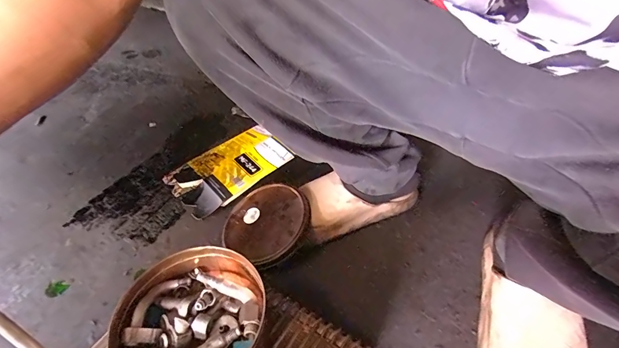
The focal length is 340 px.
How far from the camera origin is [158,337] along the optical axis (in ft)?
1.113

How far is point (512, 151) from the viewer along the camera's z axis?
1.016ft

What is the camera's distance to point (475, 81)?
0.841 feet

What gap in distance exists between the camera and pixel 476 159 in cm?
40.1

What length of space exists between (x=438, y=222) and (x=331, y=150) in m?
0.256

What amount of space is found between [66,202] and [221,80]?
19.00 inches

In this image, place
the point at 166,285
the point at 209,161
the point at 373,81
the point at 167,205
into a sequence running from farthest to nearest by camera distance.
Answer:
the point at 209,161 → the point at 167,205 → the point at 166,285 → the point at 373,81

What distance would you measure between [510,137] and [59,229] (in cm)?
70.2

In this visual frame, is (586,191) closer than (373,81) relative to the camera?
Yes

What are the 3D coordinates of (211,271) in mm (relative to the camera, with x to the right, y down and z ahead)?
(-122, 122, 422)

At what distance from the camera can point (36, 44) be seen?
255 mm

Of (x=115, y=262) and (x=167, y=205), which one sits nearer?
(x=115, y=262)

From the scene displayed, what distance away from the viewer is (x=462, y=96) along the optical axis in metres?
0.285

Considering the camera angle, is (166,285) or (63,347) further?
(63,347)

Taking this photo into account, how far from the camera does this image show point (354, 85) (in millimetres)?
336

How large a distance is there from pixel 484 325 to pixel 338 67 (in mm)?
368

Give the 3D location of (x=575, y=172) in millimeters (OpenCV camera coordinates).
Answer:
(199, -1, 253)

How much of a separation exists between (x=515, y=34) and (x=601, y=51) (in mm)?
49

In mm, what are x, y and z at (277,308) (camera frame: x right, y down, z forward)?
(-37, 157, 393)

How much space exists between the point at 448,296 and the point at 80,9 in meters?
0.530

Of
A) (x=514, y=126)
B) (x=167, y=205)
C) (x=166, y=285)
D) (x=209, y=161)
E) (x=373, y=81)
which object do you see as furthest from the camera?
(x=209, y=161)

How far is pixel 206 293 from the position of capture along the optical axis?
36.4cm

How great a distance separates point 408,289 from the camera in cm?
49.6
